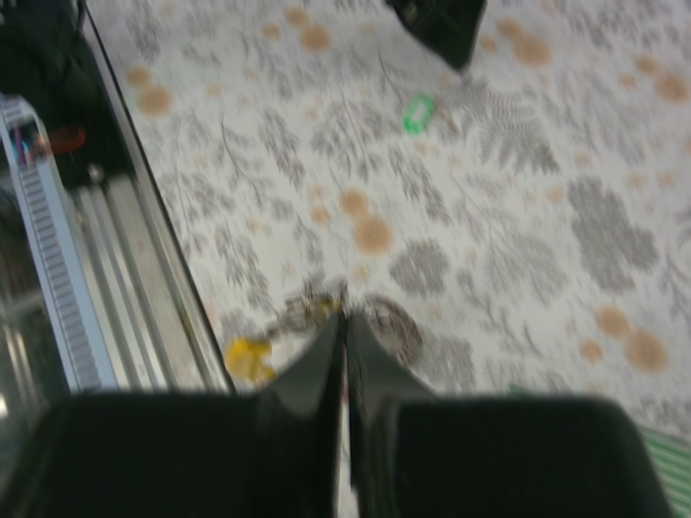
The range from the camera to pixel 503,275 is 423 mm.
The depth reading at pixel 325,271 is 420 mm.
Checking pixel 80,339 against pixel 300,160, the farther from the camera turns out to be pixel 300,160.
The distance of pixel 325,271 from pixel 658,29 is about 524 mm.
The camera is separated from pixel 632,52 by 516 mm.
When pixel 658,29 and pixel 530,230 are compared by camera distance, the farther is pixel 658,29.
